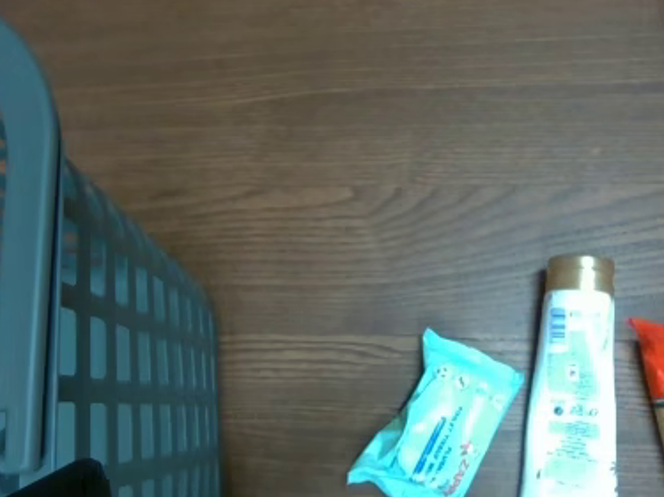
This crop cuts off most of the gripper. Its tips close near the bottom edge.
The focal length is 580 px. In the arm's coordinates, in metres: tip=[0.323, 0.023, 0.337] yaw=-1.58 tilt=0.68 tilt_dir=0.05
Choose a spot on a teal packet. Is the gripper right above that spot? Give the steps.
Teal packet: at (420, 458)
Where the gripper would land: (422, 439)
Gap right in the image ≈ -0.001 m
Gap up in the image ≈ -0.013 m
Image right, in the arm's axes = (cos(yaw), sin(yaw)) = (cos(-1.58), sin(-1.58)) = (-0.009, -1.000)
Image up, in the arm's axes = (-sin(yaw), cos(yaw)) = (1.000, -0.009)
Move = gap right × image right + gap up × image up = -0.001 × (-0.009, -1.000) + (-0.013) × (1.000, -0.009) = (-0.013, 0.001) m
New position = tip + move = (0.323, 0.023) + (-0.013, 0.001) = (0.310, 0.024) m
Length of the move = √((-0.013)² + 0.001²) = 0.013 m
Lined up (within 0.02 m)? 0.013 < 0.02, so yes
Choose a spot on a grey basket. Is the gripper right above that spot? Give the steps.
Grey basket: at (25, 333)
Where the gripper would land: (422, 439)
Gap right in the image ≈ -0.115 m
Gap up in the image ≈ 0.036 m
Image right, in the arm's axes = (cos(yaw), sin(yaw)) = (cos(-1.58), sin(-1.58)) = (-0.009, -1.000)
Image up, in the arm's axes = (-sin(yaw), cos(yaw)) = (1.000, -0.009)
Move = gap right × image right + gap up × image up = -0.115 × (-0.009, -1.000) + 0.036 × (1.000, -0.009) = (0.037, 0.115) m
New position = tip + move = (0.323, 0.023) + (0.037, 0.115) = (0.360, 0.138) m
Length of the move = √(0.037² + 0.115²) = 0.121 m
Lined up (within 0.02 m)? 0.121 ≥ 0.02, so no
